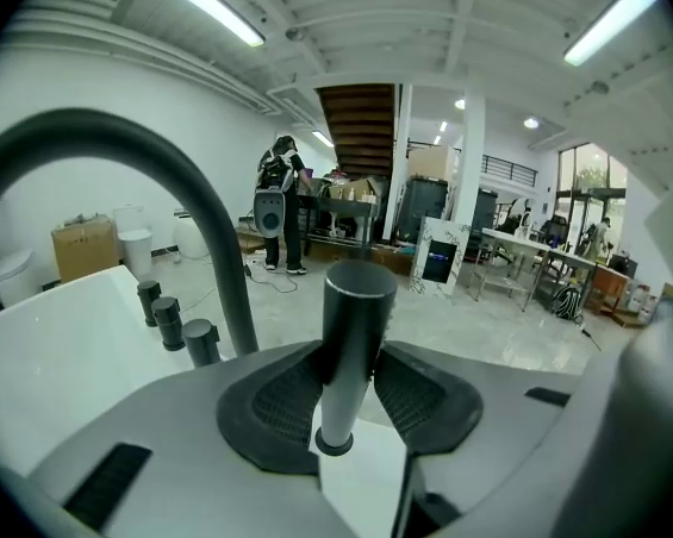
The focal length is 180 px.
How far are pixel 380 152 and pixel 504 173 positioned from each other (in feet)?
20.538

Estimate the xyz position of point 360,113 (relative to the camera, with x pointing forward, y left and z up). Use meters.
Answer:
(2.478, -0.389, 2.696)

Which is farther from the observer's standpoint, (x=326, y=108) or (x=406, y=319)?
(x=326, y=108)

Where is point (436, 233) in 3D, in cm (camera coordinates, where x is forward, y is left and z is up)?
(158.4, -97.3, 33.6)

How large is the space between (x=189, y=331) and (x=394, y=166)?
2563 millimetres

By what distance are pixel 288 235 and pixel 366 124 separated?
263.1 centimetres

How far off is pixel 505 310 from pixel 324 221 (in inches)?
101.00

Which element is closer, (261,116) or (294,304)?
(294,304)

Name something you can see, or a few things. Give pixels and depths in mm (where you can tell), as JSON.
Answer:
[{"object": "curved spout", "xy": [228, 274], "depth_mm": 122}, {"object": "bathtub", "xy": [44, 345]}]

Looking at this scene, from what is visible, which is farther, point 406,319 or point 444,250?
point 444,250

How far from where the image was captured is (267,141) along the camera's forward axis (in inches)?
125.29

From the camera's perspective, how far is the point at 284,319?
1236 mm

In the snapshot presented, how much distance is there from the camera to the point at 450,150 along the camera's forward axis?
2566mm

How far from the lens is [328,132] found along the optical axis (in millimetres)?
3934

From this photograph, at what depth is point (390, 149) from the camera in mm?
3042

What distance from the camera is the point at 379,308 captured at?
0.068 meters

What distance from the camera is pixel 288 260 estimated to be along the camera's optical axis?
1.943m

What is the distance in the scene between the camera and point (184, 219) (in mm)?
1961
